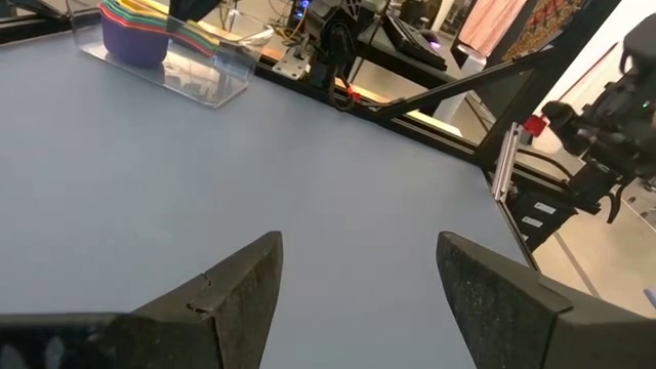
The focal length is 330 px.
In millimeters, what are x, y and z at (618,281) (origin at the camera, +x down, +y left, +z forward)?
(705, -2173, 2481)

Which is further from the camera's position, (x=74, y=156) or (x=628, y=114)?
(x=628, y=114)

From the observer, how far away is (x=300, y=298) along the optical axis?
0.282 m

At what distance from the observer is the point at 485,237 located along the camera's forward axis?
472mm

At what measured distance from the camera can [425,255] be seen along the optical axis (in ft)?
1.282

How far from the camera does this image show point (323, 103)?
2.049 ft

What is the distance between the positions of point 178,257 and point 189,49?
0.306 m

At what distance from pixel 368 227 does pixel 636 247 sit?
3981 mm

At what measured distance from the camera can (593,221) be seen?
3232 millimetres

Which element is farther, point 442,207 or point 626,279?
point 626,279

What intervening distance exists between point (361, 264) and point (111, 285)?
21.5 centimetres

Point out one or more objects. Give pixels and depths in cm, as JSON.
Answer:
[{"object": "basket", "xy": [195, 71], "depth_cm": 46.1}]

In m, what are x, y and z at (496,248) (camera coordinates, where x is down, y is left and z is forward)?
(0.084, -0.230, 0.458)

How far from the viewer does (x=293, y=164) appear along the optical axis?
17.01 inches

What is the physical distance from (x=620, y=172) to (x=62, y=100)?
882mm

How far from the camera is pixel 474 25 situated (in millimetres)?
4364

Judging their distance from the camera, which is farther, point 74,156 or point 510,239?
point 510,239

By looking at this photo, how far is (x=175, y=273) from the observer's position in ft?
0.844
